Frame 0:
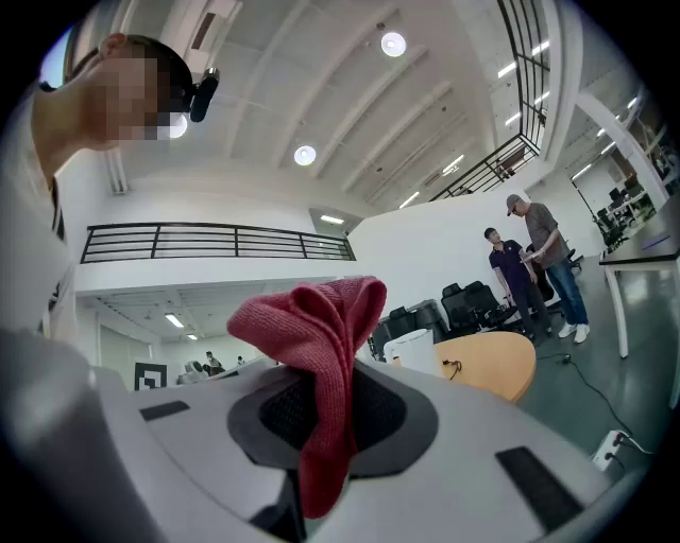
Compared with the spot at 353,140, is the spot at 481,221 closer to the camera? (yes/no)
yes

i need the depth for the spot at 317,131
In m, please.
3.69

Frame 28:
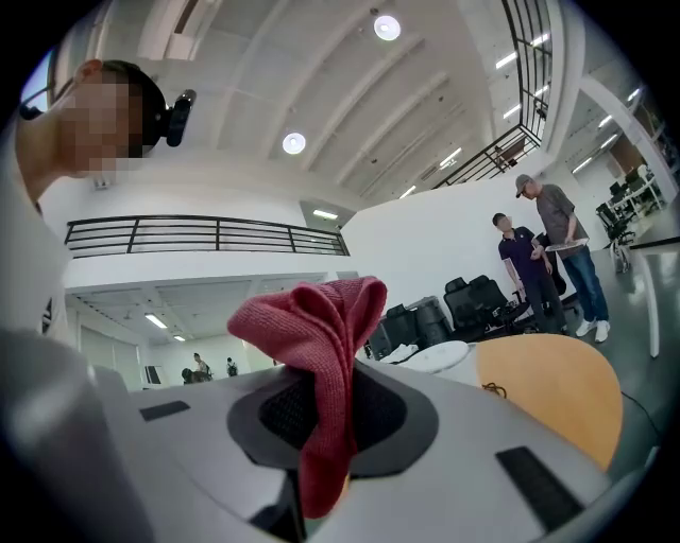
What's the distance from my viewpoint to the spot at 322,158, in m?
4.62

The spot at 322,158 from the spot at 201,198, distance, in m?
3.91

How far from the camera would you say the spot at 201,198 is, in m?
2.62

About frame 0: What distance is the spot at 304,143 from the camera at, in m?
3.92

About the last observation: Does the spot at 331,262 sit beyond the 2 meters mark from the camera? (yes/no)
yes

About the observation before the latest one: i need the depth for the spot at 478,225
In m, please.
2.26

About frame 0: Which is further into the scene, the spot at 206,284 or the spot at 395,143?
spot at 395,143

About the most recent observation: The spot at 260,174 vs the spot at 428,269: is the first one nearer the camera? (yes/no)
no

